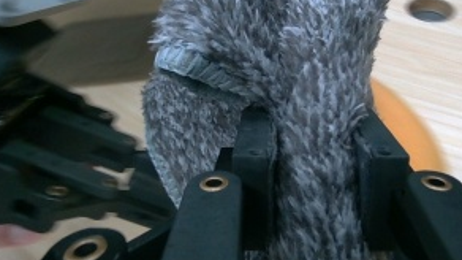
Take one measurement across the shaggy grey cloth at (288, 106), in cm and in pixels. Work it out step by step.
True size ~ 6.3 cm
Opposite edges: (144, 110), (371, 105)
Apparent size = sqrt((371 - 144)**2 + (110 - 105)**2) = 227 px
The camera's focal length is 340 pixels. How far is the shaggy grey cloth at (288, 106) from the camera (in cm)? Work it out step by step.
Distance from the camera = focal length * true size / apparent size = 340 * 6.3 / 227 = 9.4 cm
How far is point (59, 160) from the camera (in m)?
0.142
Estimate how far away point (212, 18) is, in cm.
9.3
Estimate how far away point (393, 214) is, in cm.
7.5
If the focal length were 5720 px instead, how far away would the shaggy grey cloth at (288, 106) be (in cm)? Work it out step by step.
Distance from the camera = focal length * true size / apparent size = 5720 * 6.3 / 227 = 158.7 cm
